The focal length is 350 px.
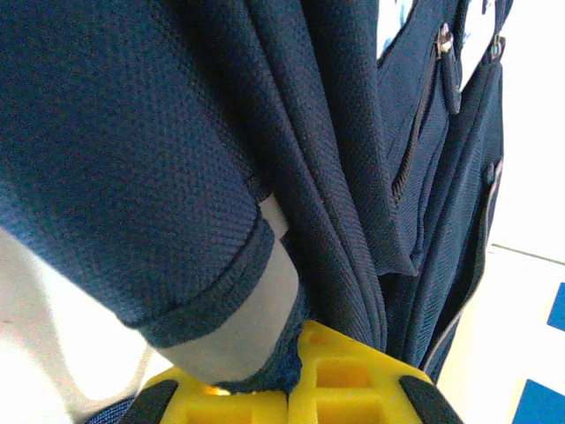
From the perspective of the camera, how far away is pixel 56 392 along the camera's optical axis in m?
0.14

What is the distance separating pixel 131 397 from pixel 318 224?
0.478 ft

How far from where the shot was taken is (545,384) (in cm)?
62.8

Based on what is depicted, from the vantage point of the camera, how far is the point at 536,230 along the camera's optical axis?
664mm

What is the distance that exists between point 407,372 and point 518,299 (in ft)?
2.68

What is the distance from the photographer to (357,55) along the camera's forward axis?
0.270ft

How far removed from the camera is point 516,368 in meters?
0.66

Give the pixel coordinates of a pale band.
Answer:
(256, 300)

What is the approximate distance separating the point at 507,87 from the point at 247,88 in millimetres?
511

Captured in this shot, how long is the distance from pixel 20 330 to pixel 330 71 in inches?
5.40

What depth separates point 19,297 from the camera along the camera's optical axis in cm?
12.1

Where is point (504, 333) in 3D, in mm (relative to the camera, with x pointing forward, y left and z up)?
(696, -449, -247)

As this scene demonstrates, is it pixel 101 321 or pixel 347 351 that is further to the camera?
pixel 101 321

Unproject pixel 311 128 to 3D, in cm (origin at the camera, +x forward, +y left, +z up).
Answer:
(7.7, -0.6, 1.8)

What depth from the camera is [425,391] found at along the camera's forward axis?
0.193 feet

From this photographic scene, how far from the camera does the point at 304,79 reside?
73 millimetres

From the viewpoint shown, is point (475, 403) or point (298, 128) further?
point (475, 403)

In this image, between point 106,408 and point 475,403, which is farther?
point 475,403
